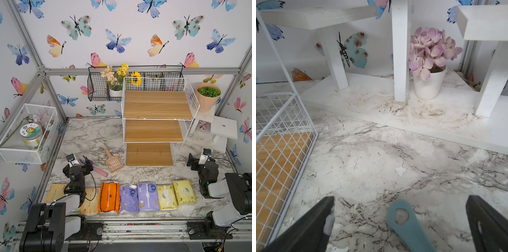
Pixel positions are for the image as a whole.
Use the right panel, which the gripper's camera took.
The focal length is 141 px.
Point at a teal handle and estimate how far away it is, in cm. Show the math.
Position in the image: (406, 225)
Edges: (398, 236), (420, 224)
Size in pixels = sqrt((420 - 398)**2 + (236 - 224)**2) = 25 px
True size ~ 2.5 cm
Depth = focal length * true size / size in pixels = 141 * 2.5 / 25 = 14.1 cm
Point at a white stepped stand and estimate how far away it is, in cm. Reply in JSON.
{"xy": [446, 122], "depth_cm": 25.4}
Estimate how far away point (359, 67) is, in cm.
44.5
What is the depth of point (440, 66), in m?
0.241
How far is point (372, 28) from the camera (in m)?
0.389
